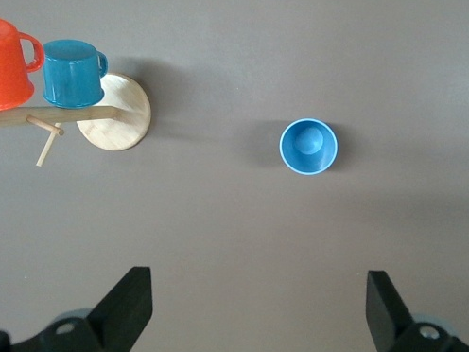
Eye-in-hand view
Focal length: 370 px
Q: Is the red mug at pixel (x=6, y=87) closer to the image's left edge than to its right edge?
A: Yes.
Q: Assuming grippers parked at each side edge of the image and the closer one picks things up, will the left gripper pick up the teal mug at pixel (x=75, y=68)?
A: Yes.
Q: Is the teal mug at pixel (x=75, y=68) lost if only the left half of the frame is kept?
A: No.
